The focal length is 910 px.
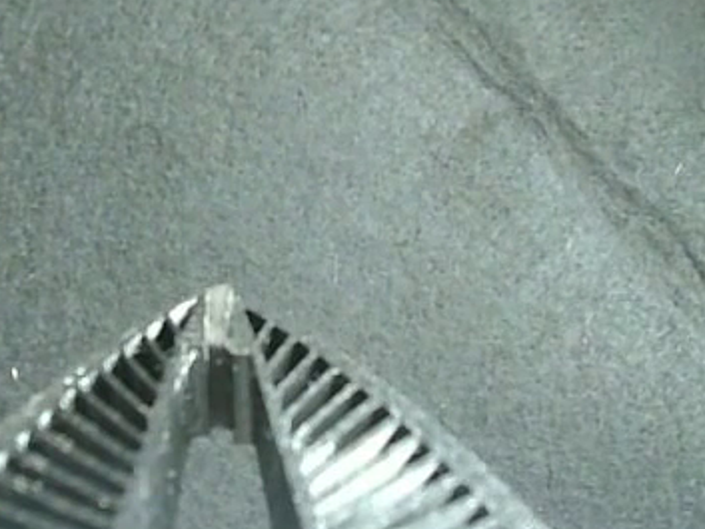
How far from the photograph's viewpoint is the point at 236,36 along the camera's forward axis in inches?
7.21

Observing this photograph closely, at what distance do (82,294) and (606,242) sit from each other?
4.43 inches

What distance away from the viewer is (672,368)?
20.0 centimetres

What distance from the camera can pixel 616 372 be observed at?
0.640ft

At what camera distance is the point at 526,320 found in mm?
190

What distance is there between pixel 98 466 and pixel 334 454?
0.024m

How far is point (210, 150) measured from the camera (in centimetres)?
17.5

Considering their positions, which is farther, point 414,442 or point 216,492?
point 216,492

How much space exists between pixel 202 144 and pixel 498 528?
0.350ft

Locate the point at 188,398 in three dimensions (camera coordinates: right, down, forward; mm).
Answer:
(-20, 16, 112)

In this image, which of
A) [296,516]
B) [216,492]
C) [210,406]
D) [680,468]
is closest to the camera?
[296,516]

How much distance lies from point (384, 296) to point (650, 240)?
0.221ft

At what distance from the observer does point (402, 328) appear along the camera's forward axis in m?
0.180

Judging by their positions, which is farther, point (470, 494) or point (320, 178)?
point (320, 178)

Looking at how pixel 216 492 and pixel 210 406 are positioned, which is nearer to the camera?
pixel 210 406

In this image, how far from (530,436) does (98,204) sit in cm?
9.5

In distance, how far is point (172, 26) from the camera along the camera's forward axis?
0.179 metres

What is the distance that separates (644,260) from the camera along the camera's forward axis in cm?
20.6

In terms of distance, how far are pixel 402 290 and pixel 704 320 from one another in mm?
72

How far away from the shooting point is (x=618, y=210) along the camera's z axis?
8.14 inches

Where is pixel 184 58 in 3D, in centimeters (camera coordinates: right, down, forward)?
(-3.4, -4.1, 17.8)

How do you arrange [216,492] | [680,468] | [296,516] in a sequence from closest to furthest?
[296,516], [216,492], [680,468]

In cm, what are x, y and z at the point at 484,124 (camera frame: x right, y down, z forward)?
(2.9, -3.1, 20.0)
